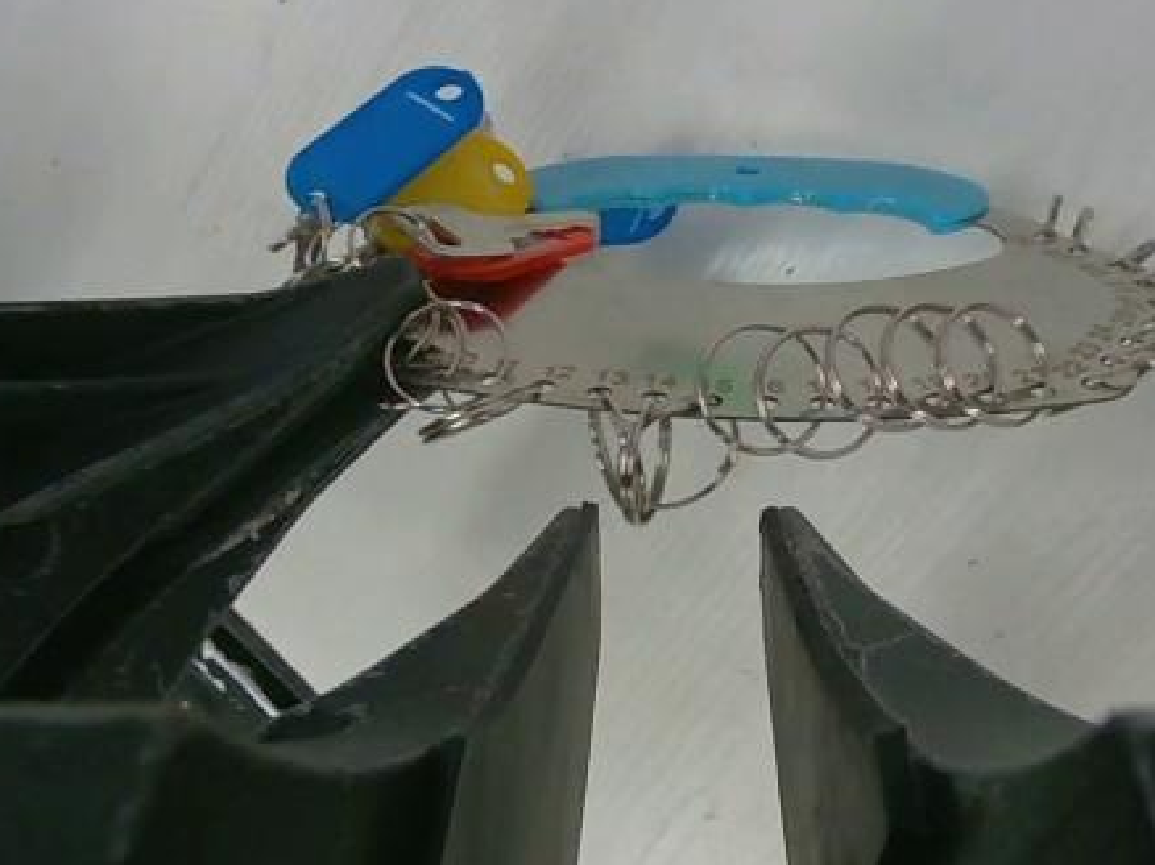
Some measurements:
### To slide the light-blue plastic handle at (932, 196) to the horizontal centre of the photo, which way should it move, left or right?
left

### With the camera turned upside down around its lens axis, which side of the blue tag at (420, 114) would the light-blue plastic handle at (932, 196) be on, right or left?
left

